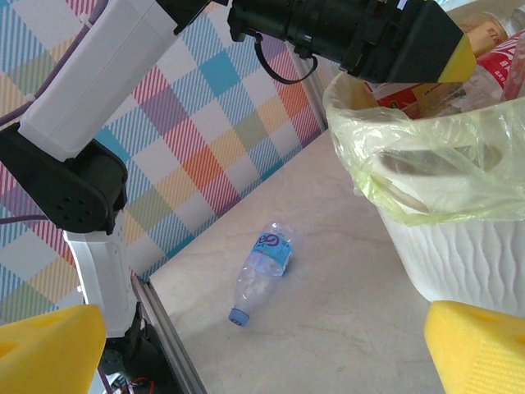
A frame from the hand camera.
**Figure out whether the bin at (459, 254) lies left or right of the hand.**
right

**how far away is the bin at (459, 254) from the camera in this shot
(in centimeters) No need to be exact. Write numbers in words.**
thirty-one centimetres

